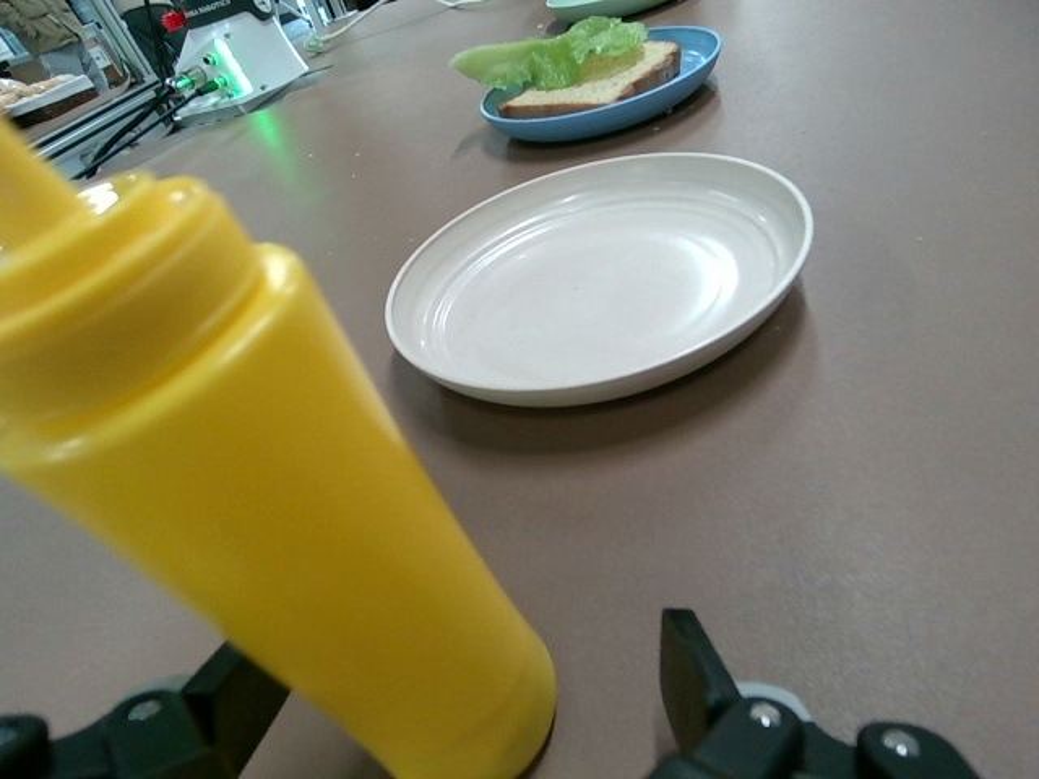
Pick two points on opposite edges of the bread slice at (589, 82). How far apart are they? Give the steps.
Physical size ≈ 14.8 cm
Endpoints: (498, 107), (679, 59)
Apparent size = √((679 - 498)² + (107 - 59)²) = 187 px
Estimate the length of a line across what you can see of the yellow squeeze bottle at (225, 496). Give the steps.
Physical size ≈ 4.2 cm
Endpoints: (160, 580), (346, 341)
Apparent size = √((346 - 160)² + (580 - 341)²) = 303 px
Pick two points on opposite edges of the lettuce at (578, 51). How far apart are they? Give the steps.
Physical size ≈ 14.6 cm
Endpoints: (474, 79), (645, 34)
Apparent size = √((645 - 474)² + (79 - 34)²) = 177 px
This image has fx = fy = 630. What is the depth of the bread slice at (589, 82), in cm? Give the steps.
Depth = focal length × physical size / apparent size = 630 × 14.8 / 187 = 49.9 cm
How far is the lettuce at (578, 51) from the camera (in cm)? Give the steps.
Depth = focal length × physical size / apparent size = 630 × 14.6 / 177 = 52.0 cm
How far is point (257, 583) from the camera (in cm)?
8.8
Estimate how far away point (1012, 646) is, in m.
0.148
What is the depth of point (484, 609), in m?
0.128
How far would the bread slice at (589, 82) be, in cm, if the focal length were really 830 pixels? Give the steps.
Depth = focal length × physical size / apparent size = 830 × 14.8 / 187 = 65.7 cm
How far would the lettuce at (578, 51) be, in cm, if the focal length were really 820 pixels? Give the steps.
Depth = focal length × physical size / apparent size = 820 × 14.6 / 177 = 67.6 cm
